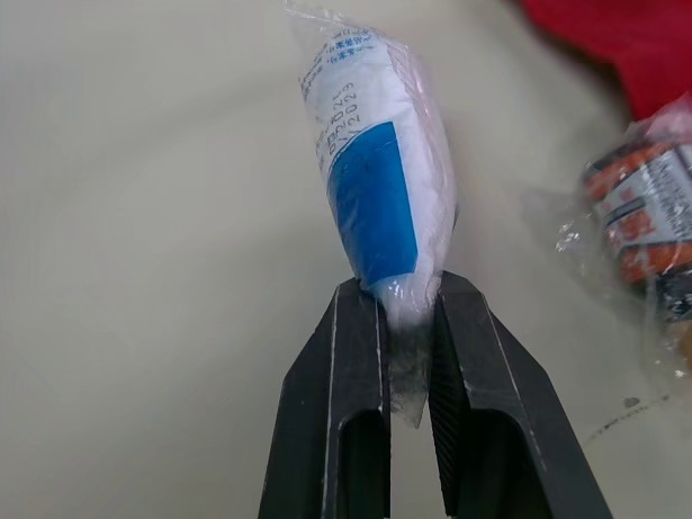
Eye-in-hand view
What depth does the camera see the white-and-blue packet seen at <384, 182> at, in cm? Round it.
~9 centimetres

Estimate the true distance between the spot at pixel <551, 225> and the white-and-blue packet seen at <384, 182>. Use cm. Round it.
~7 centimetres

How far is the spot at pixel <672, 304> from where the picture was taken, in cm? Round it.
~11 centimetres

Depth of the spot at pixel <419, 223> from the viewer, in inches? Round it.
~3 inches

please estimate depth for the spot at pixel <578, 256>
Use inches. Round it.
~5 inches

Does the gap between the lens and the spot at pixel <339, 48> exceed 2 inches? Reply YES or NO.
YES

